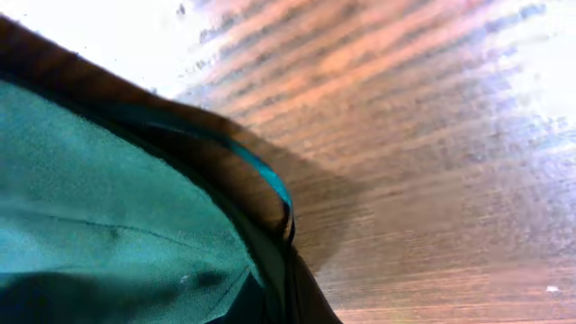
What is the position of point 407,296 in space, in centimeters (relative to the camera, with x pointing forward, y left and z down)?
(10.3, -4.3, 4.8)

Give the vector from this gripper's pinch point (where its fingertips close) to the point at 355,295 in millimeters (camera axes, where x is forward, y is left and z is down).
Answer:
(12, -26, 15)

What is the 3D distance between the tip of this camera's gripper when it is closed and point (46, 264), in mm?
87

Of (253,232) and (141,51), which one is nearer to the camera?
(141,51)

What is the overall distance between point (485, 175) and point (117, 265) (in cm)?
11.6

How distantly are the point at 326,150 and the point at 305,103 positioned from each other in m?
0.012

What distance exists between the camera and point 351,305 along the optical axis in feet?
0.371

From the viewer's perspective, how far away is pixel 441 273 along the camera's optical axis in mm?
90

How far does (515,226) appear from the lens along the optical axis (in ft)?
0.234

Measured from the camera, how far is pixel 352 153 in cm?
6.2

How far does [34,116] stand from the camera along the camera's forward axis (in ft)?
0.204

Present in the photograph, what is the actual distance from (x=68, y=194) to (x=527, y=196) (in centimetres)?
11.3

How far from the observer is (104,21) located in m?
0.050

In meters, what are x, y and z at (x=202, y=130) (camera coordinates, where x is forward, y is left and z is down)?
(0.062, 0.018, -0.007)

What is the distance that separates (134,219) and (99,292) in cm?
5.5

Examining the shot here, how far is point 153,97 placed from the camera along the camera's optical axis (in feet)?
0.194

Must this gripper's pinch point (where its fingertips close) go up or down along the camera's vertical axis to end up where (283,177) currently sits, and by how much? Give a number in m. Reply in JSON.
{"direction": "up", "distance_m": 0.031}

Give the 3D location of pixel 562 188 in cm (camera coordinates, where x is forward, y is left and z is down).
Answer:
(6.1, -5.8, 0.6)

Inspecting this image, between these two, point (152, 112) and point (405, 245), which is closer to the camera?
point (152, 112)

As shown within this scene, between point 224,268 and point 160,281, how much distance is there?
0.030 meters

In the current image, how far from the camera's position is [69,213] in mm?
84

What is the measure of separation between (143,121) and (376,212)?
0.059 m

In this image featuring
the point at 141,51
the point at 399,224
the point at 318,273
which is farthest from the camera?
the point at 318,273

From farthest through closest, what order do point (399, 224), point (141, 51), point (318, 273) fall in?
1. point (318, 273)
2. point (399, 224)
3. point (141, 51)

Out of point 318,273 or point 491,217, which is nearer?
point 491,217

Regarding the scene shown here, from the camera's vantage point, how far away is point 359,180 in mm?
67

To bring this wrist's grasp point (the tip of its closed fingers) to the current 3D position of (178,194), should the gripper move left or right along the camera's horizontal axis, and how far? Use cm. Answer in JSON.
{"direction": "left", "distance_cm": 2.8}
